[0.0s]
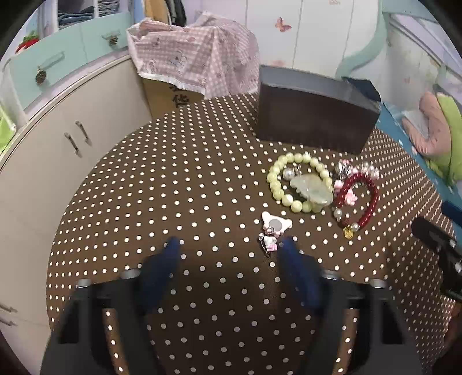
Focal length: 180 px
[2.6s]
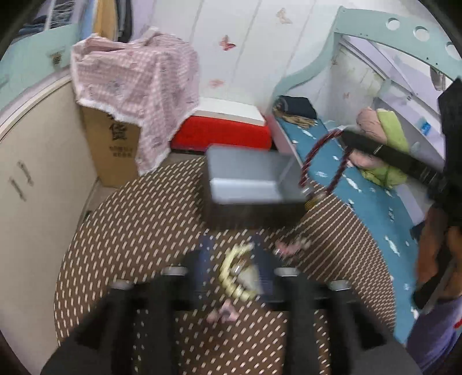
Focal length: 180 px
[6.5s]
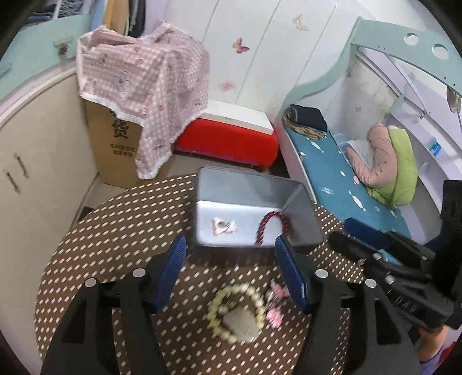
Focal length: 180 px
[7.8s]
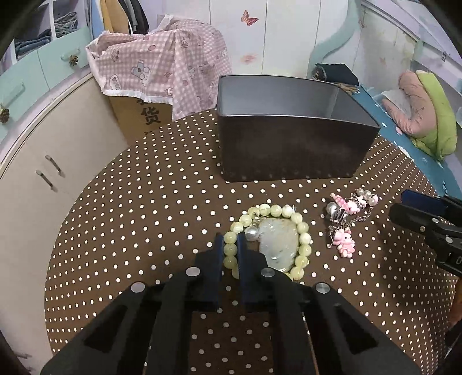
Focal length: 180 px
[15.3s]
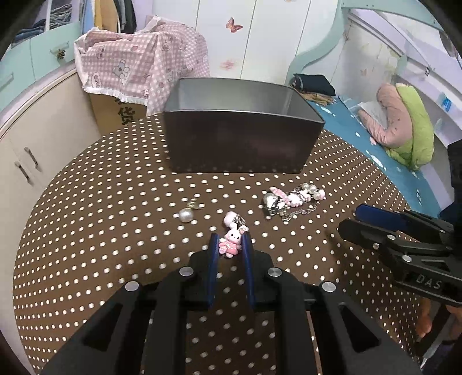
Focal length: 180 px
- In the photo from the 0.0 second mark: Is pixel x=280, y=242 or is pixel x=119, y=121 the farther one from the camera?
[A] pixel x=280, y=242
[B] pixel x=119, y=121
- B
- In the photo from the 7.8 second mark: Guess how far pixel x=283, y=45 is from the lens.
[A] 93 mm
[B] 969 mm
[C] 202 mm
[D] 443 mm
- B
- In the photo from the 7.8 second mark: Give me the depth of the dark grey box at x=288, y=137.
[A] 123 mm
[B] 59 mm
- A
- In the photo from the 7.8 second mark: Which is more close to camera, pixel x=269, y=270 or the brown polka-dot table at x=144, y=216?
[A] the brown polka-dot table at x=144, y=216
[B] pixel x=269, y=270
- B
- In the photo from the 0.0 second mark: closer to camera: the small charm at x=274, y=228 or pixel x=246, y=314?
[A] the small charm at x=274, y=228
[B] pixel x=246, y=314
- B
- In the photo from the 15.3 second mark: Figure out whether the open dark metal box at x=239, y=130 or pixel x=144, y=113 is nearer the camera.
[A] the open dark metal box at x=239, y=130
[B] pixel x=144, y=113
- A
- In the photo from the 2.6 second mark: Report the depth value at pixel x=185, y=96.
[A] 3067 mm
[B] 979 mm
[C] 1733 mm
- B
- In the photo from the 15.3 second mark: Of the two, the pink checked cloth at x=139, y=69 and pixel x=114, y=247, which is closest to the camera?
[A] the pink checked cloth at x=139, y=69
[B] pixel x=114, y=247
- B
